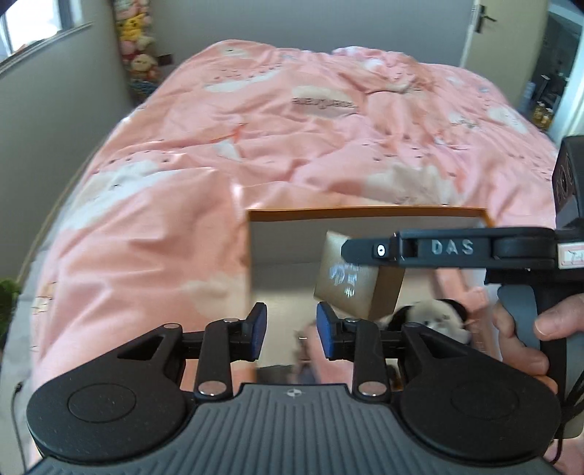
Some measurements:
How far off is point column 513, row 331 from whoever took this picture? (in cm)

12.4 cm

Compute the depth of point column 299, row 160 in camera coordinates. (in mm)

459 mm

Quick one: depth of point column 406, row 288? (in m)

0.344 m

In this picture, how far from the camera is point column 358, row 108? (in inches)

23.9 in

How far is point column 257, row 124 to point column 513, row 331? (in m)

0.563 m

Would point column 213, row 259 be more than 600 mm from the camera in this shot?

No

